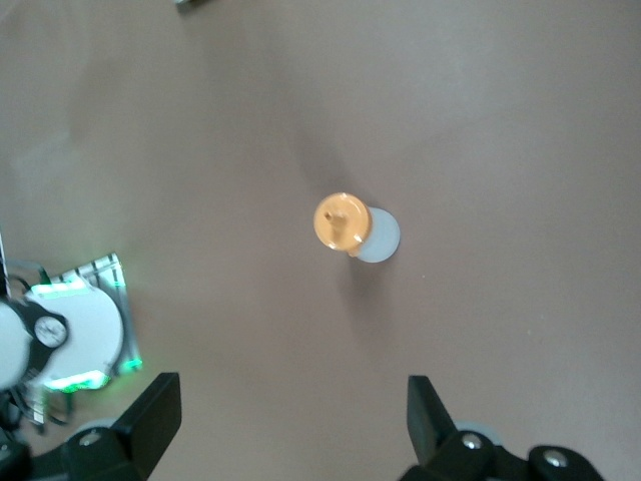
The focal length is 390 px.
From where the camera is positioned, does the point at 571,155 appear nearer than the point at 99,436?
No

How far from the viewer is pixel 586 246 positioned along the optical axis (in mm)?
433

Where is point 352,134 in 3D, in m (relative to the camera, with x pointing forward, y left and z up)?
(0.531, -0.039, 0.147)

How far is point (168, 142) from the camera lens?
2.063 ft

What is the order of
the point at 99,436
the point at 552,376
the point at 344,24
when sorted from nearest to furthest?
the point at 99,436 → the point at 552,376 → the point at 344,24

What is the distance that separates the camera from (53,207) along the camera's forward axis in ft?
2.308

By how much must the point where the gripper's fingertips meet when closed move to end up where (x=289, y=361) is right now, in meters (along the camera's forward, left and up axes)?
(0.372, 0.035, -0.105)

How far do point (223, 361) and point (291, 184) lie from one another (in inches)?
10.89

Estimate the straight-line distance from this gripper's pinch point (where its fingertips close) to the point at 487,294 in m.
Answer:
0.364

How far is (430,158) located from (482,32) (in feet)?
0.561

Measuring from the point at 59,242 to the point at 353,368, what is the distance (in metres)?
0.572

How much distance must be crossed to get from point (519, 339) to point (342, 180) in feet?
0.966

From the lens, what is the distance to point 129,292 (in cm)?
63.5

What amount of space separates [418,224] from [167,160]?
16.20 inches

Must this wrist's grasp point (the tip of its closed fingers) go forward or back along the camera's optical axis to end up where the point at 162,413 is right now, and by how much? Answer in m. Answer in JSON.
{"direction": "back", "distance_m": 0.031}

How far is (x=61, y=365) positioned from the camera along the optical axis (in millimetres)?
548

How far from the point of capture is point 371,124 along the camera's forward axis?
52.3 cm

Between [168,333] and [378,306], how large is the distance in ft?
1.096

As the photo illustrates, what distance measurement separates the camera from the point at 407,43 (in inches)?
20.27

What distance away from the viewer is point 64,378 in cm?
56.1

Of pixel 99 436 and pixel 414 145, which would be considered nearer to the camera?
pixel 99 436

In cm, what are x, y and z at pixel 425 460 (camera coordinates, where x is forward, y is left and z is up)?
(11.7, -3.1, -6.6)

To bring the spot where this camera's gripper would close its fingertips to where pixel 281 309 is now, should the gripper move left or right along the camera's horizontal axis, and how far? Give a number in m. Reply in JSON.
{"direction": "left", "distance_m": 0.047}

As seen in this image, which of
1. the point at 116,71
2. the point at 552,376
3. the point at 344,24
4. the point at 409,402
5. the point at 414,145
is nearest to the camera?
the point at 409,402

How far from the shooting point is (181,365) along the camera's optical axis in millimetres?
592

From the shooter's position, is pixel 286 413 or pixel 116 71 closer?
pixel 286 413

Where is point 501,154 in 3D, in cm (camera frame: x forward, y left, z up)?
(46.9, -21.6, 10.6)
